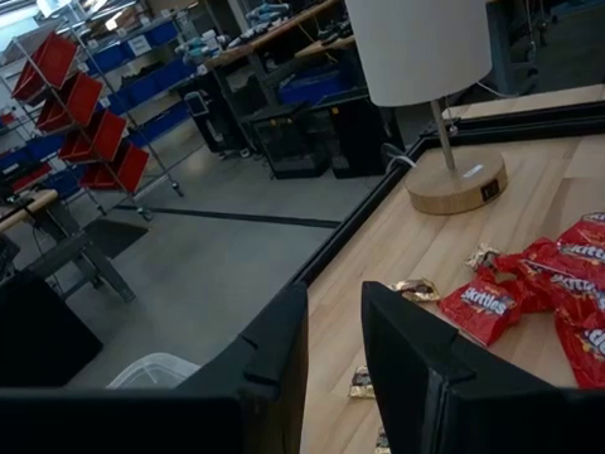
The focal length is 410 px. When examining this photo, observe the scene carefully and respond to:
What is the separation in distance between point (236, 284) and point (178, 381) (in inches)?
80.61

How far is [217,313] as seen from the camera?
2151mm

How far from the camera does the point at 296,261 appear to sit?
7.379 ft

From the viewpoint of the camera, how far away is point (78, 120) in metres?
3.275

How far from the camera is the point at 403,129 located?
9.473ft

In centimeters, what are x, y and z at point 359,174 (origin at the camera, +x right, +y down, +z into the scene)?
(38.8, -35.5, 279.6)

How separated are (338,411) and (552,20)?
437.6 centimetres

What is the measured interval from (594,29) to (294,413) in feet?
13.563

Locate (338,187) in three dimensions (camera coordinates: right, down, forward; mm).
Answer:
(243, -271, 2809)

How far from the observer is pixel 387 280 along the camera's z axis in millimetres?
518

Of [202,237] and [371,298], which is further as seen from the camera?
[202,237]

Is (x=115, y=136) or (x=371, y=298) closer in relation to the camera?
(x=371, y=298)

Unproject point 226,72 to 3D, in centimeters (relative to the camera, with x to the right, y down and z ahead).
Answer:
(-68.2, -137.5, 362.2)

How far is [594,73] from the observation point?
2573 mm

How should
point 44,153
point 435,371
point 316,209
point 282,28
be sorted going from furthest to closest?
point 44,153, point 282,28, point 316,209, point 435,371

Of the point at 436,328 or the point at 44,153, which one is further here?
the point at 44,153

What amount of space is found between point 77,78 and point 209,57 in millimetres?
1102

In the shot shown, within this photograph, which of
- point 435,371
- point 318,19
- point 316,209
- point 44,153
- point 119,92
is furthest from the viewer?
point 119,92

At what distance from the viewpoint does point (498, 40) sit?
2588mm

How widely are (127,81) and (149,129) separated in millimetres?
596

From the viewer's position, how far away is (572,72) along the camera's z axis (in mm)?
2712

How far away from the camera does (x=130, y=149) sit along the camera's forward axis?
3.532 metres
